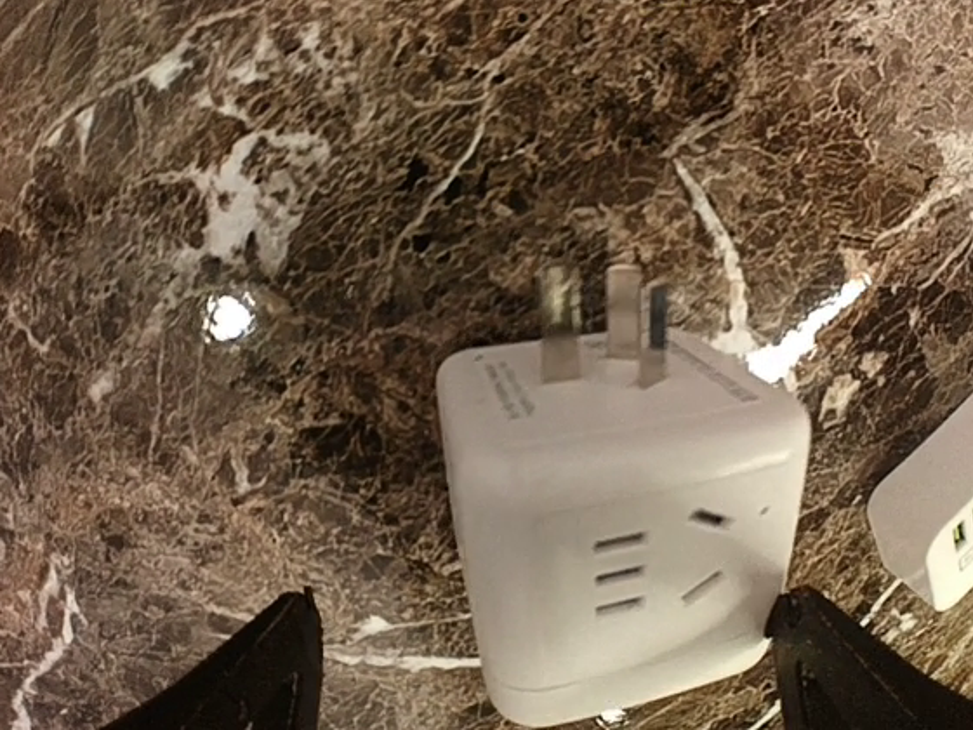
On a mirror-reversed display of this view, which side of the white rectangular power strip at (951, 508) would the white cube socket adapter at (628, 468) show up on, right or left?
1) right 2) left
1
To help a person at the camera spot the white cube socket adapter, should I tell them it's right or left of the white rectangular power strip?
1) right 2) left
2
